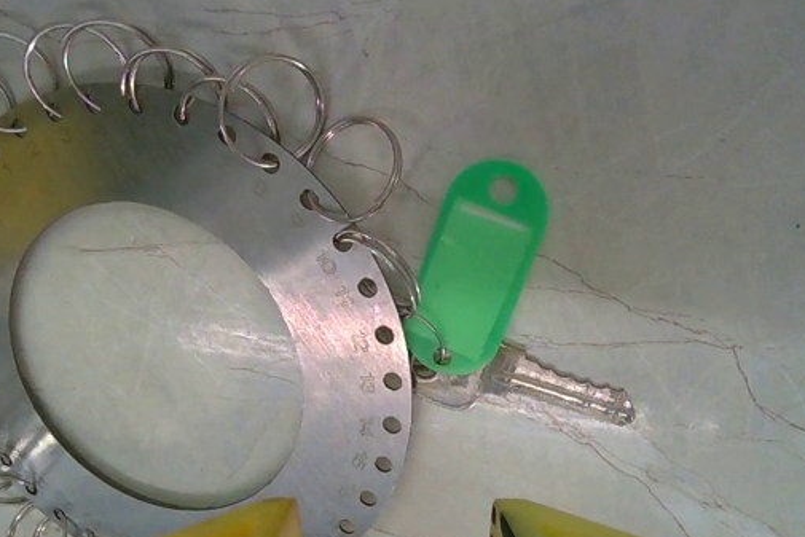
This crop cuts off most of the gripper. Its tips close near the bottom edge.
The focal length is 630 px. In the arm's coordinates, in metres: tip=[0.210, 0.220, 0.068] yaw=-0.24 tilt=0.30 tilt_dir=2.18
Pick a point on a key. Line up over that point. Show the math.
Key: at (514, 376)
Going straight down, the gripper lands at: (448, 380)
Gap right in the picture ≈ 0.015 m
Gap up in the picture ≈ 0.003 m
Picture right, in the arm's axes = (cos(yaw), sin(yaw)) = (cos(-0.24), sin(-0.24)) = (0.971, -0.238)
Picture up, in the arm's axes = (-sin(yaw), cos(yaw)) = (0.238, 0.971)
Move = gap right × picture right + gap up × picture up = 0.015 × (0.971, -0.238) + 0.003 × (0.238, 0.971) = (0.015, -0.001) m
Goal = tip + move = (0.210, 0.220) + (0.015, -0.001) = (0.225, 0.219) m
Length of the move = √(0.015² + (-0.001)²) = 0.015 m
Lined up to begin with (within 0.02 m)? 0.015 < 0.02, so yes
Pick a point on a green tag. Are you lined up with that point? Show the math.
Green tag: at (493, 222)
Going straight down, the gripper lands at: (448, 380)
Gap right in the picture ≈ 0.010 m
Gap up in the picture ≈ 0.039 m
Picture right, in the arm's axes = (cos(yaw), sin(yaw)) = (cos(-0.24), sin(-0.24)) = (0.971, -0.238)
Picture up, in the arm's axes = (-sin(yaw), cos(yaw)) = (0.238, 0.971)
Move = gap right × picture right + gap up × picture up = 0.010 × (0.971, -0.238) + 0.039 × (0.238, 0.971) = (0.019, 0.035) m
Goal = tip + move = (0.210, 0.220) + (0.019, 0.035) = (0.229, 0.255) m
Length of the move = √(0.019² + 0.035²) = 0.040 m
Lined up (within 0.02 m)? 0.040 ≥ 0.02, so no
